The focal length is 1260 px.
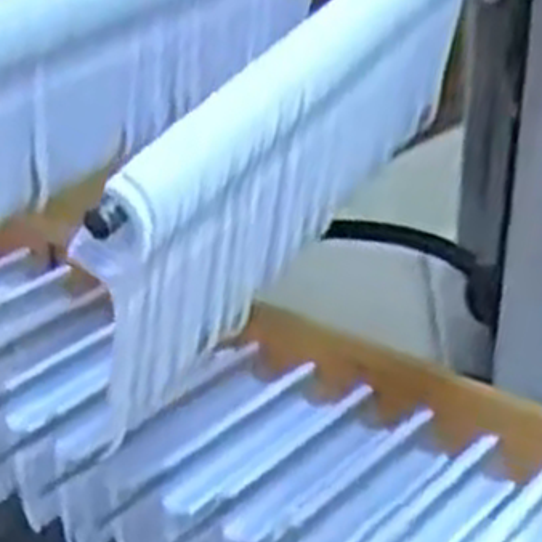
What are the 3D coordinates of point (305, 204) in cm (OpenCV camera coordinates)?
(0.9, -1.8, 35.2)

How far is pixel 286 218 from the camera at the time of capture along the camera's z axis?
33.8 cm

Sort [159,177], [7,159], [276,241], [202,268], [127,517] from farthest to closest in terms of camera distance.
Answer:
[127,517] → [7,159] → [276,241] → [202,268] → [159,177]

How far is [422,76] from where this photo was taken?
1.370ft

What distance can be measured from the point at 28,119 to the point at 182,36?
6.4 cm

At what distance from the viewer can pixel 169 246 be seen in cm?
27.2

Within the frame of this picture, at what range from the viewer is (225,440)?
485 millimetres

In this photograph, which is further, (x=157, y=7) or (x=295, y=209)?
(x=157, y=7)

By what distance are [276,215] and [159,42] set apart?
0.318 feet

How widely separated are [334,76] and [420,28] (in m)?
0.076

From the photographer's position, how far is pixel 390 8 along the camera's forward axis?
1.182ft

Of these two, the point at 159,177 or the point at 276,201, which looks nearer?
the point at 159,177

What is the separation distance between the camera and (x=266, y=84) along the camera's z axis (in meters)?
0.298

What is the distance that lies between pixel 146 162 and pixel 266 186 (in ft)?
0.197

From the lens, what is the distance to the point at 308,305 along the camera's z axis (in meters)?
0.717

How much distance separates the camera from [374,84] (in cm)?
37.2

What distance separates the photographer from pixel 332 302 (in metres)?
0.719

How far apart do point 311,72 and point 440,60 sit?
12.4 cm

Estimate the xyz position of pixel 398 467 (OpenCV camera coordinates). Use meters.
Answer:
(0.049, 0.075, 0.482)

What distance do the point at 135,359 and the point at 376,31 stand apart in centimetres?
12.7

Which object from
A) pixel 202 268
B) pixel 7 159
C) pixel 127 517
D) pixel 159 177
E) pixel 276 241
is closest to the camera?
pixel 159 177

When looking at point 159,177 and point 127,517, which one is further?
point 127,517

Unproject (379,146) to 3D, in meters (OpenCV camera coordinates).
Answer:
(0.034, -0.039, 0.400)
